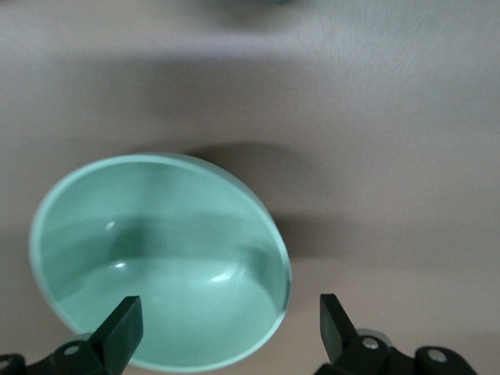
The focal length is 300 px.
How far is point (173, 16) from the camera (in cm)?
16.3
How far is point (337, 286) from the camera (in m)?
0.22
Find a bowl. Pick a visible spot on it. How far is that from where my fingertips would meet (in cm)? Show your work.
Where the fingertips would meet: at (232, 298), depth ≈ 16.4 cm
Bowl: at (160, 262), depth ≈ 21.4 cm
Ahead = object depth - fingertip depth = 21.4 - 16.4 = 5.0 cm
Right of the fingertips ≈ -5.4 cm
Down from the fingertips ≈ -0.8 cm
Distance = √(ahead² + right² + down²) = √(5.0² + (-5.4)² + (-0.8)²) = 7.4 cm
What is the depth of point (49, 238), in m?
0.17
